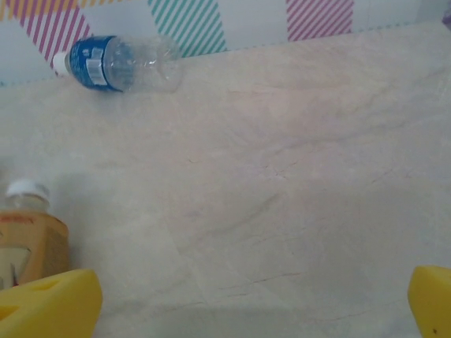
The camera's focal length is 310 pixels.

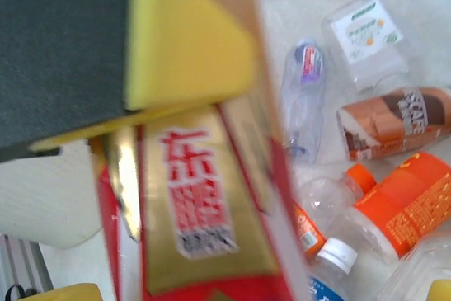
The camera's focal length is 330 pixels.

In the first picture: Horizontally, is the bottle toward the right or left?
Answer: Left.
